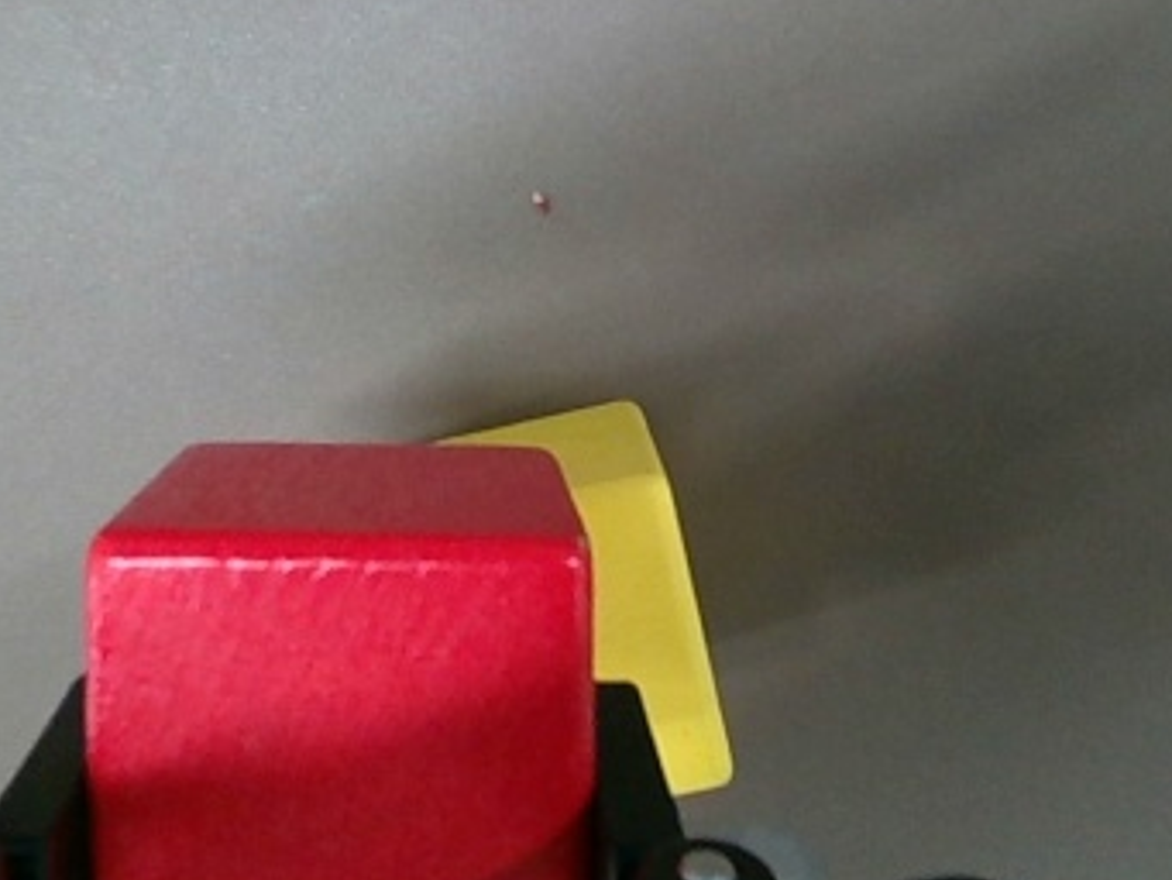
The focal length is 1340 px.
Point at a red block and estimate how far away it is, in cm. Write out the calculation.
Location: (338, 634)
Edge pixels: (86, 730), (592, 735)
Apparent span = sqrt((592 - 86)**2 + (735 - 730)**2) = 506 px
Real span ~ 5.0 cm
Depth = focal length * real span / apparent span = 1340 * 5.0 / 506 = 13.2 cm
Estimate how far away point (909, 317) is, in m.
0.239
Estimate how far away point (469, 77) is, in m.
0.238
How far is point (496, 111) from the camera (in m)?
0.238
